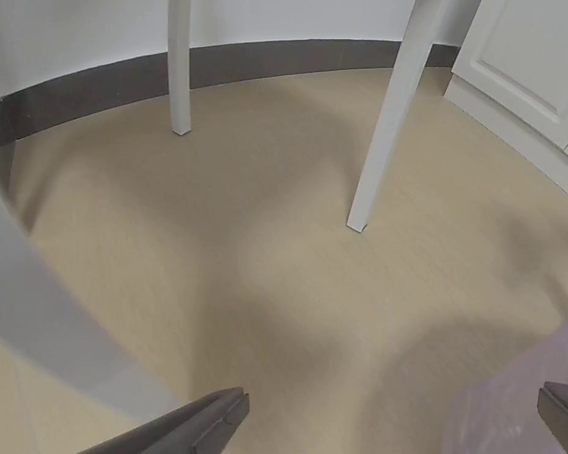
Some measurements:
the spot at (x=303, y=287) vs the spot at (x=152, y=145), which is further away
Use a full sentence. Between the spot at (x=303, y=287) and the spot at (x=152, y=145), the greater distance from the camera belongs to the spot at (x=152, y=145).
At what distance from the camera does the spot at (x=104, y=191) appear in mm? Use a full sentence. Relative to the camera, the spot at (x=104, y=191) sits at a depth of 481 millimetres.
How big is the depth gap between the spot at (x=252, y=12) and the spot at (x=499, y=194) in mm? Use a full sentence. In this image, the spot at (x=252, y=12) is behind the spot at (x=499, y=194) by roughly 89 millimetres.
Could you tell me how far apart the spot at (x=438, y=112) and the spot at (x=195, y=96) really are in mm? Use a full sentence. The segment joining the spot at (x=438, y=112) and the spot at (x=195, y=96) has a length of 608 millimetres.
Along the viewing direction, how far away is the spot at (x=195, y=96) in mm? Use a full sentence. The camera sees the spot at (x=195, y=96) at a depth of 679 millimetres.
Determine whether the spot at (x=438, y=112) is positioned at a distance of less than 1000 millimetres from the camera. yes
